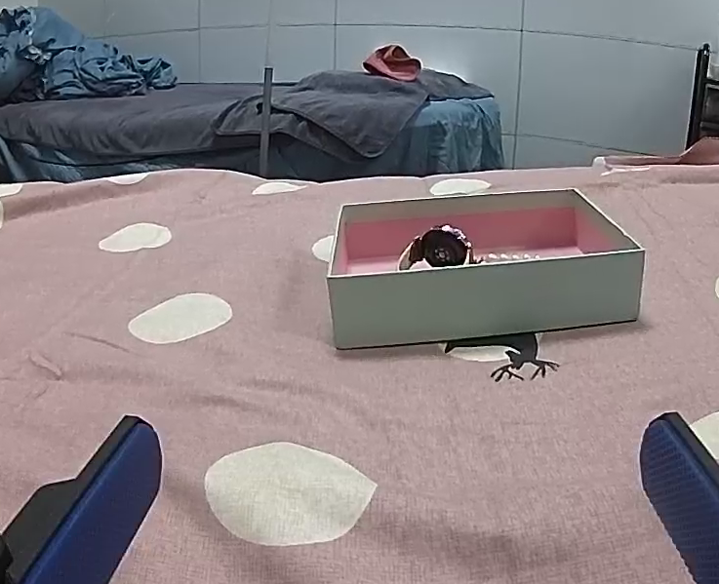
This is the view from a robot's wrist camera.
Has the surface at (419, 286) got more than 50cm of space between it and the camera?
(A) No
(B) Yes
A

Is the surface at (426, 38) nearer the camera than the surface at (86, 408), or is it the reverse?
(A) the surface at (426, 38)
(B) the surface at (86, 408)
B

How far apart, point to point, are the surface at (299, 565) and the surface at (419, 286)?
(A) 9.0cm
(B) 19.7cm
B

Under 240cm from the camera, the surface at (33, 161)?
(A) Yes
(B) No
A

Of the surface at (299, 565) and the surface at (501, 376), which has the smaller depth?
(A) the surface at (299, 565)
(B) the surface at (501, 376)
A

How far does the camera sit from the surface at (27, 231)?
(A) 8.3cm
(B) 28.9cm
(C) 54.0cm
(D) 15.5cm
C

